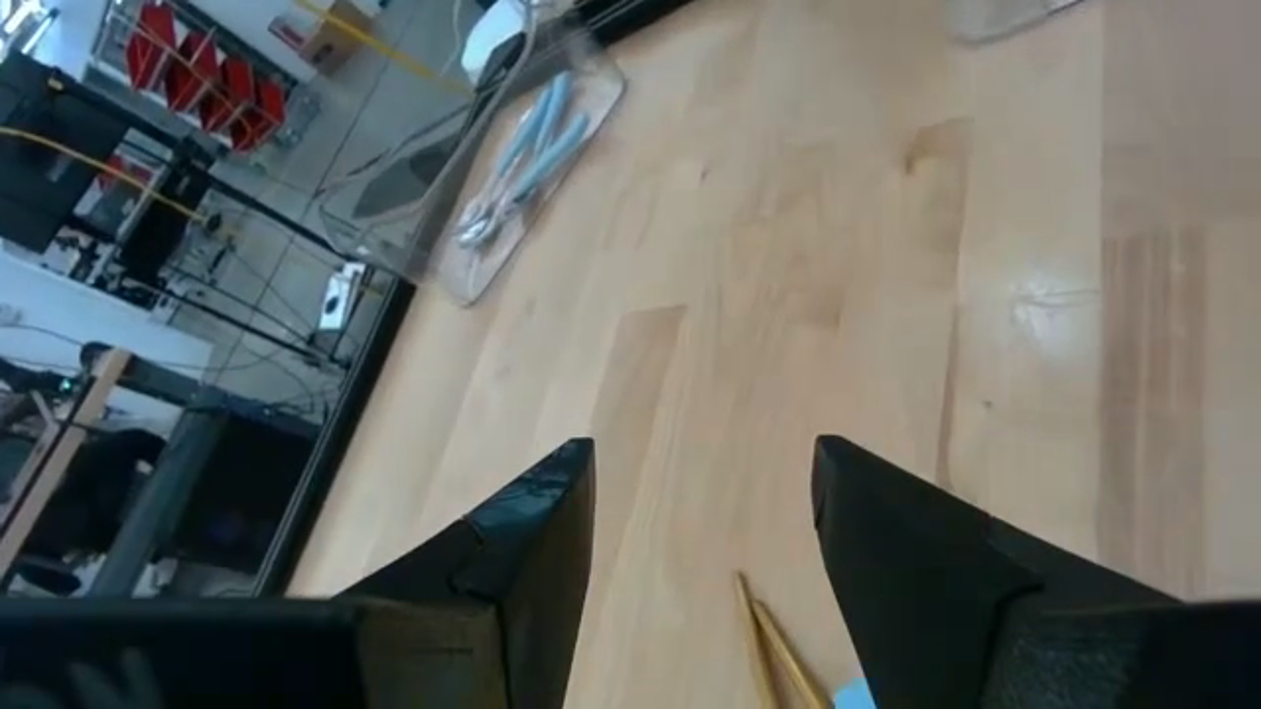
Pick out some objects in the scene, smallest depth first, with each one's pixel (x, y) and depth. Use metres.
wooden chopstick: [745, 609]; 0.242 m
light blue object: [548, 162]; 0.526 m
light blue object: [556, 99]; 0.567 m
light blue object: [525, 134]; 0.578 m
clear plastic container: [450, 205]; 0.631 m
white power strip: [343, 284]; 3.433 m

